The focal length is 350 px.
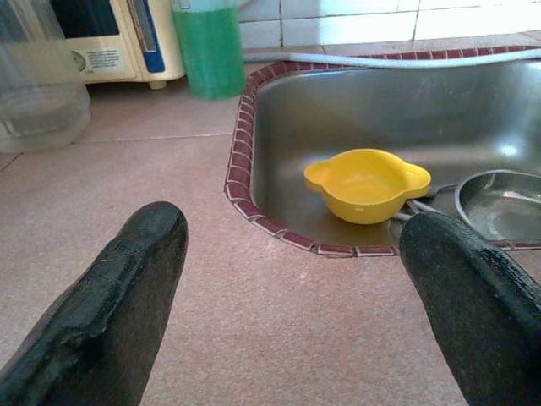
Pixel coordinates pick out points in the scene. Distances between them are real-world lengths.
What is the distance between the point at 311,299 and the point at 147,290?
0.100m

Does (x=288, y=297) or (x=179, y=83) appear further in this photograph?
(x=179, y=83)

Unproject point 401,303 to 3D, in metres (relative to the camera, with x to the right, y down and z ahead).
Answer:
(0.058, 0.046, 0.153)

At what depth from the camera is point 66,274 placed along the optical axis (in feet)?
0.584

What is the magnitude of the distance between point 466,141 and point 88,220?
484mm

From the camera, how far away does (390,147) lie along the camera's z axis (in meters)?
0.486

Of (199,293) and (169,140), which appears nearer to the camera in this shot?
(199,293)

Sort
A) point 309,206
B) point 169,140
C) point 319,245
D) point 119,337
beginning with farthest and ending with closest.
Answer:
point 309,206 → point 169,140 → point 319,245 → point 119,337

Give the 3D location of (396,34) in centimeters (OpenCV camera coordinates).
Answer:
(17.5, -24.0, 48.3)

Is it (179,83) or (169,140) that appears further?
(179,83)

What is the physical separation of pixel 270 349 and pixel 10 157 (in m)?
0.279

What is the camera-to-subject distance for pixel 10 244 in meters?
0.199

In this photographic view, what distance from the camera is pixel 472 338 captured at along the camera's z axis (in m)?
0.071

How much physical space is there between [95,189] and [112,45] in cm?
16.7

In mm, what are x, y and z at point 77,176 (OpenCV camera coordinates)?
(-148, -19, 254)

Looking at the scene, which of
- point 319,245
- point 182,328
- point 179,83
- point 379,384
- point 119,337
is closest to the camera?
point 119,337

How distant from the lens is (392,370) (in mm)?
131

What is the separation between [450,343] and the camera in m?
0.079

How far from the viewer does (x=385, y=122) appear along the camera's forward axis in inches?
18.29

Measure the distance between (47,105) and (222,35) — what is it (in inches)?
6.47

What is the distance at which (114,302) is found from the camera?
6.1 cm

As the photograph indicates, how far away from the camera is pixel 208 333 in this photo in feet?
0.480

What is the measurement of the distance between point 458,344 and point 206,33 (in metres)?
0.318
